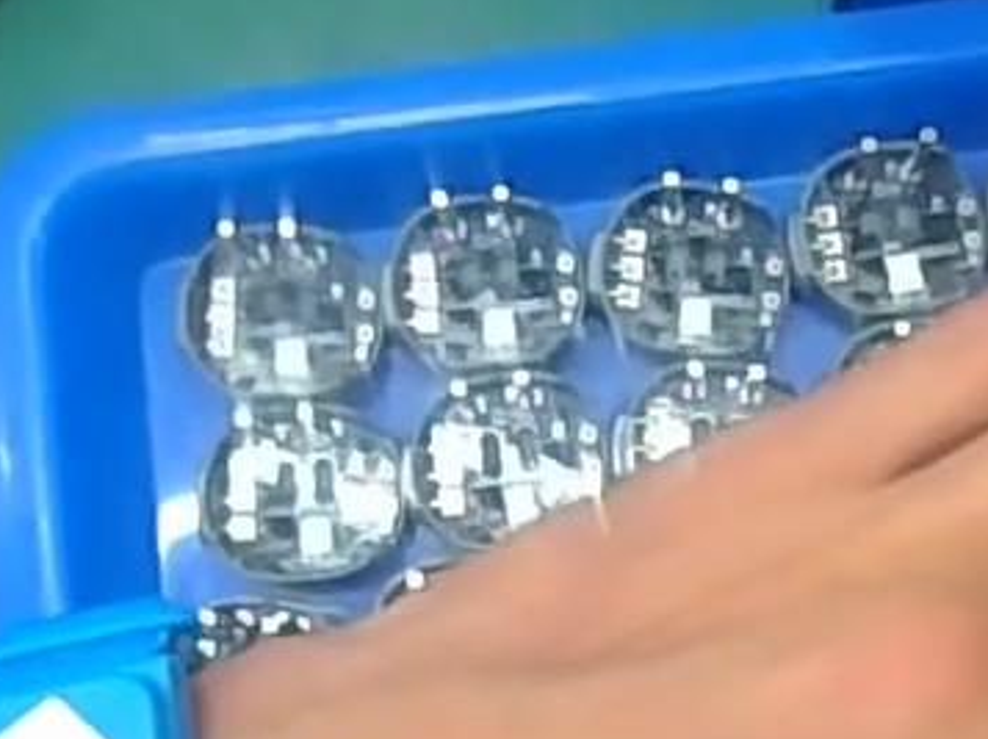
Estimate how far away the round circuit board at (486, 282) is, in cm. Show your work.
Endpoints: (387, 284), (585, 285)
Actual size ≈ 2.8 cm
Size in the image = √((585 - 387)² + (285 - 284)²) = 198 px
Focal length ≈ 1850 px
Distance = focal length × actual size / size in the image = 1850 × 2.8 / 198 = 26.2 cm
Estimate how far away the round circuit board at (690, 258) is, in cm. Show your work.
Endpoints: (590, 272), (788, 273)
Actual size ≈ 2.8 cm
Size in the image = √((788 - 590)² + (273 - 272)²) = 198 px
Distance = focal length × actual size / size in the image = 1850 × 2.8 / 198 = 26.2 cm
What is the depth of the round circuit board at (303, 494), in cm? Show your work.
Endpoints: (200, 494), (404, 494)
Actual size ≈ 2.9 cm
Size in the image = 404 - 200 = 204 px
Distance = focal length × actual size / size in the image = 1850 × 2.9 / 204 = 26.3 cm
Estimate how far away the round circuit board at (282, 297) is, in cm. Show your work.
Endpoints: (181, 309), (381, 309)
Actual size ≈ 2.9 cm
Size in the image = 381 - 181 = 200 px
Distance = focal length × actual size / size in the image = 1850 × 2.9 / 200 = 26.8 cm
